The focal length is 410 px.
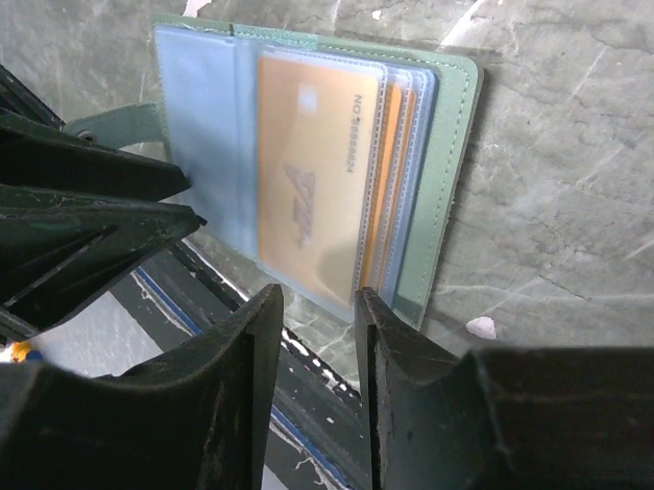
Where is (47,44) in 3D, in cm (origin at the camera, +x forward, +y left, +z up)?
(27.9, 19.0, 13.7)

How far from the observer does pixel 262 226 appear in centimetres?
18.3

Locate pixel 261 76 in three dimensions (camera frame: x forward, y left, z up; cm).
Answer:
(15.3, 2.5, 6.3)

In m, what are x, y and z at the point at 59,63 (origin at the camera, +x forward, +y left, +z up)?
(0.277, 0.181, 0.123)

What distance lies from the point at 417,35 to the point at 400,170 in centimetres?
4.0

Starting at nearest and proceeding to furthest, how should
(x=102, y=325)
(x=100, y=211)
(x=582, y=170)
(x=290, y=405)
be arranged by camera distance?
(x=582, y=170)
(x=100, y=211)
(x=290, y=405)
(x=102, y=325)

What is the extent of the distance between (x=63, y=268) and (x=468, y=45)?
0.172 meters

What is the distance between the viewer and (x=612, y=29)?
0.093m

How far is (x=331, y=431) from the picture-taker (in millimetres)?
216

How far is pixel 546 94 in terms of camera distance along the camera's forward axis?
105 mm

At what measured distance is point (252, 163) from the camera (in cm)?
17.1

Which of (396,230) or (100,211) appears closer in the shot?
(396,230)

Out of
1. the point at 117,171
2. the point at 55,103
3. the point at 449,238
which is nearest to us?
the point at 449,238

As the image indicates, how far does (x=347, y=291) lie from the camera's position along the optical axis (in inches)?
6.37

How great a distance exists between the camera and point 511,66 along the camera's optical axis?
108mm

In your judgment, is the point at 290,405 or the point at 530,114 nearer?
the point at 530,114

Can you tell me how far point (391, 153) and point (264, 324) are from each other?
0.066 meters

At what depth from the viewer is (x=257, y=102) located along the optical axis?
15.8 centimetres

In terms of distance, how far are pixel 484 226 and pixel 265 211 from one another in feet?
0.298

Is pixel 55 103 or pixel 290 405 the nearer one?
pixel 290 405

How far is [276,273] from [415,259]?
0.072m

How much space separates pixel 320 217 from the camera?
0.512 ft
